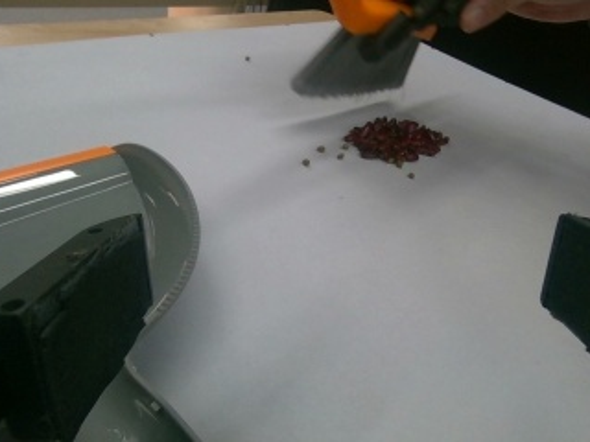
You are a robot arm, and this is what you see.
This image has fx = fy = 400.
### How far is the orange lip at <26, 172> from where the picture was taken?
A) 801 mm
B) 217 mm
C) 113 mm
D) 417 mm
B) 217 mm

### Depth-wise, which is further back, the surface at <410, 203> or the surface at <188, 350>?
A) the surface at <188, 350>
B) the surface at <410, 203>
B) the surface at <410, 203>

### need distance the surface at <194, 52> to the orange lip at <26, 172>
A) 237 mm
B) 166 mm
A) 237 mm

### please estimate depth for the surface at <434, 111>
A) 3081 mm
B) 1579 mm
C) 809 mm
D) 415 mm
D) 415 mm

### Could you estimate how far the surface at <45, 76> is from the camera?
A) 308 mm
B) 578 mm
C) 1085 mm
A) 308 mm

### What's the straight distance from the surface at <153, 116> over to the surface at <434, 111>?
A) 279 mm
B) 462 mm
A) 279 mm

